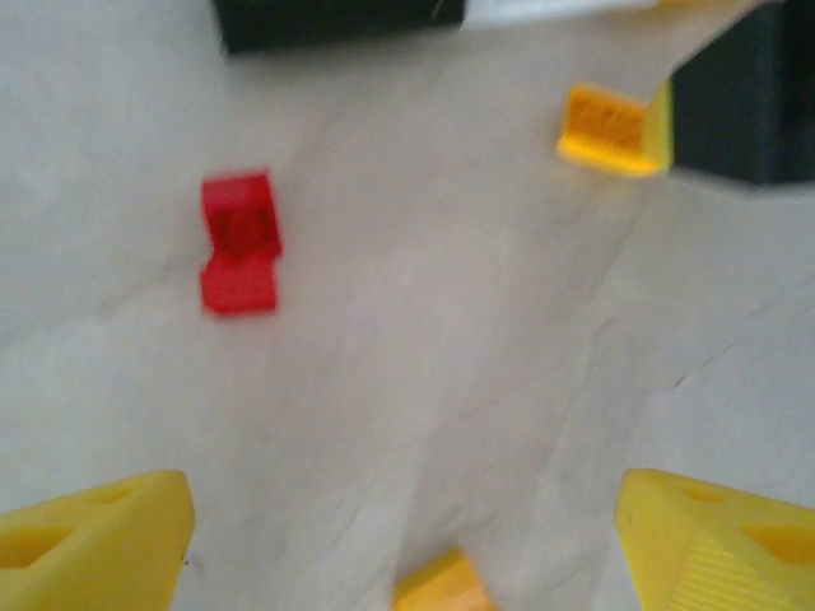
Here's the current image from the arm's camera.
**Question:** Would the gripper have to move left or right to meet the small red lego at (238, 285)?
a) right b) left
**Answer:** b

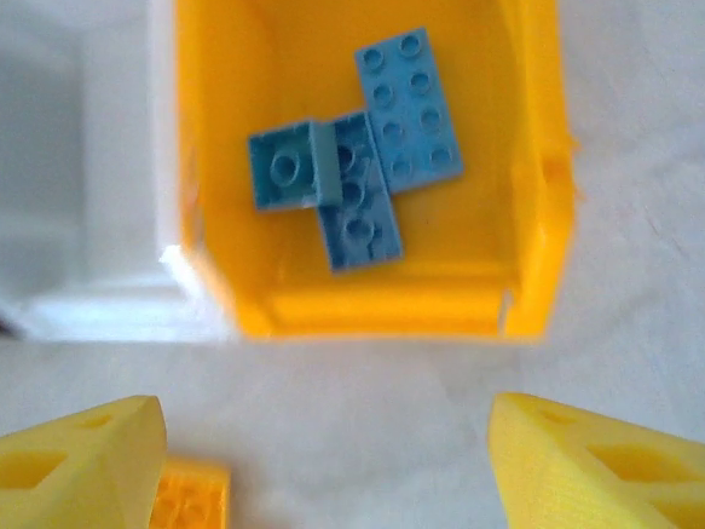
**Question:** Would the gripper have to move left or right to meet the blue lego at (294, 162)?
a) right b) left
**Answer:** b

